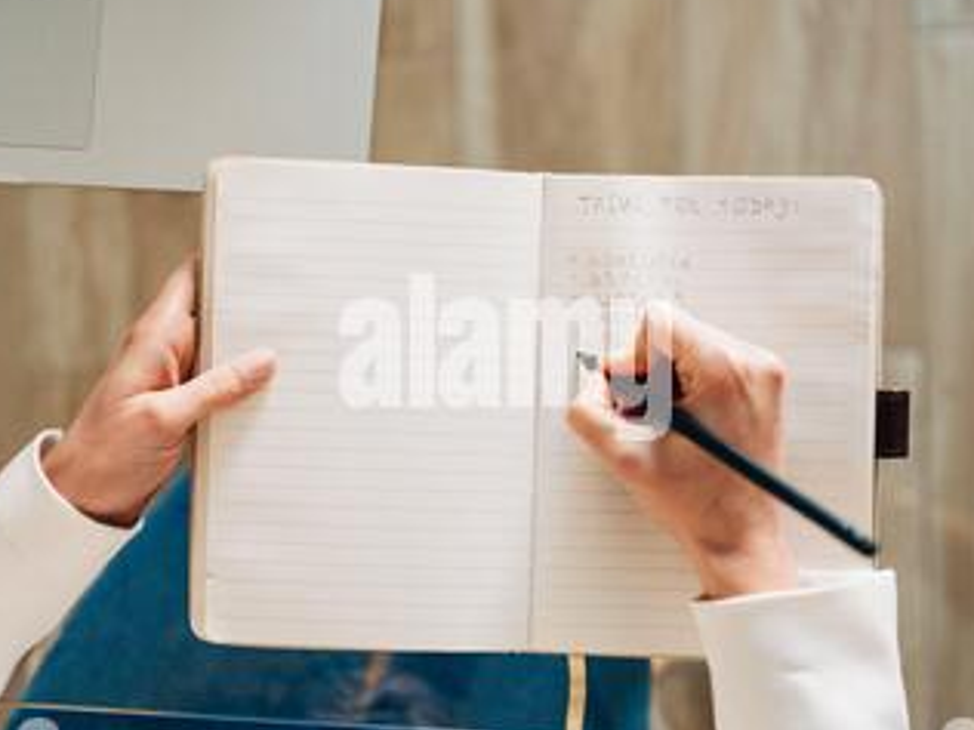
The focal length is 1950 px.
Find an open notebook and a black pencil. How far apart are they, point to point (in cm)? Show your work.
Open notebook: pixel (470, 438), depth ≈ 82.6 cm
Black pencil: pixel (738, 463), depth ≈ 80.5 cm
Offset in the image plane ≈ 11.2 cm
Depth offset = 82.6 - 80.5 = 2.1 cm
Total distance = sqrt(offset in the image plane^2 + depth offset^2) = sqrt(11.2^2 + 2.1^2) = 11.4 cm
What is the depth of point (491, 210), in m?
0.819
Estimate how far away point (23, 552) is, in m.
0.823
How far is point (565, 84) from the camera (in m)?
0.988
